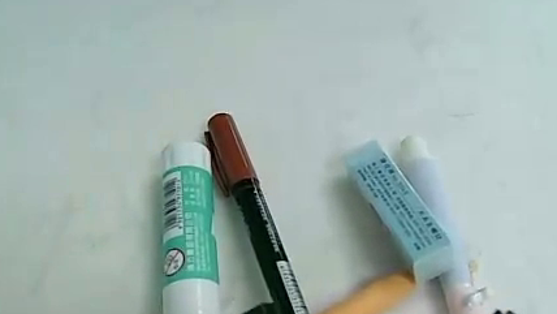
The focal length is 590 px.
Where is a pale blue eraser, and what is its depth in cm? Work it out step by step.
Pixel: (400, 209)
Edge pixels: (362, 145), (443, 273)
Size in the image = sqrt((443 - 362)**2 + (273 - 145)**2) = 151 px
Actual size ~ 5.5 cm
Distance = focal length * actual size / size in the image = 590 * 5.5 / 151 = 21.5 cm
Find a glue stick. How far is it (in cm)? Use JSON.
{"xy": [190, 244], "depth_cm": 19.6}
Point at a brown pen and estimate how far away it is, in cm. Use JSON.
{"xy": [272, 267], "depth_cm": 19.3}
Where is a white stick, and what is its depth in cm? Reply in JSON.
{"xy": [435, 196], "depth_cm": 21.1}
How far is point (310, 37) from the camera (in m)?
0.265
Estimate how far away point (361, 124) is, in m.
0.242
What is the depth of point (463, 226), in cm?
21.9
